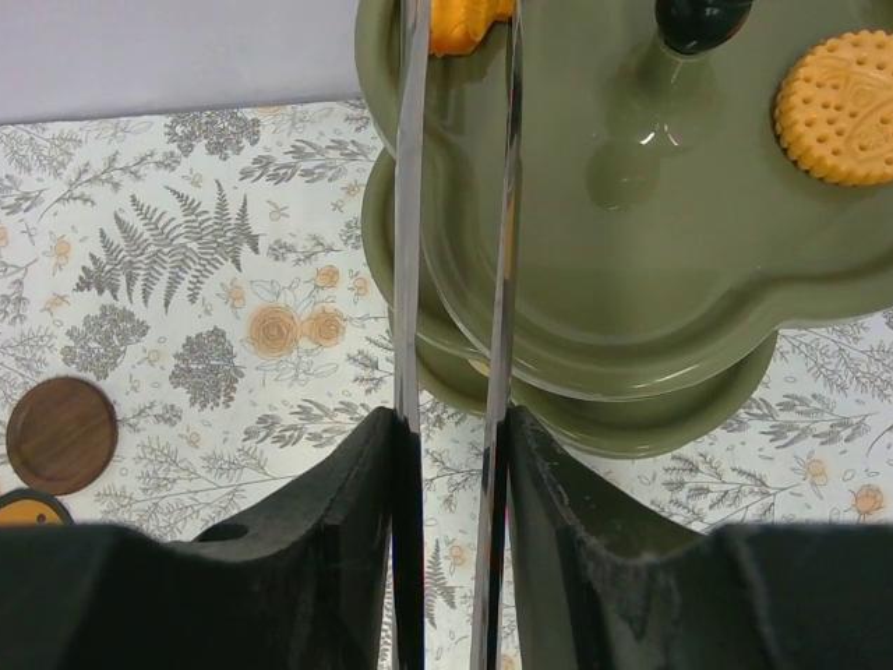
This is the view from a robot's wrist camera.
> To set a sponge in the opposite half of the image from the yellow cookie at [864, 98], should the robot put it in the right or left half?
Left
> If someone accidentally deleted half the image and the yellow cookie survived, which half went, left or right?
Left
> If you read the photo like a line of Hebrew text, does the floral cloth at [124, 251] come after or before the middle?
After
